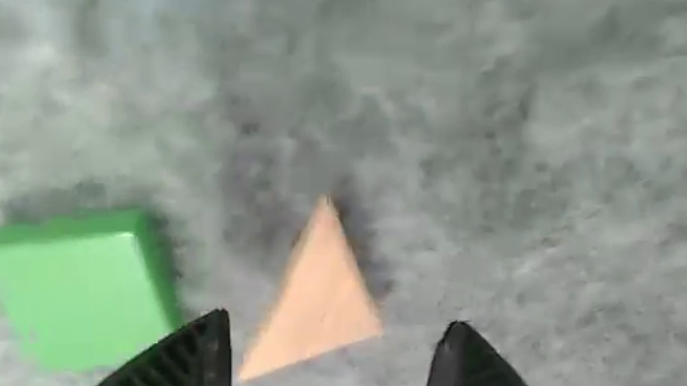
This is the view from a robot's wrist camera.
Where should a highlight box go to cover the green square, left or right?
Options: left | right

left

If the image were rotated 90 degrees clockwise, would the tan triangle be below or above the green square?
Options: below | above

below

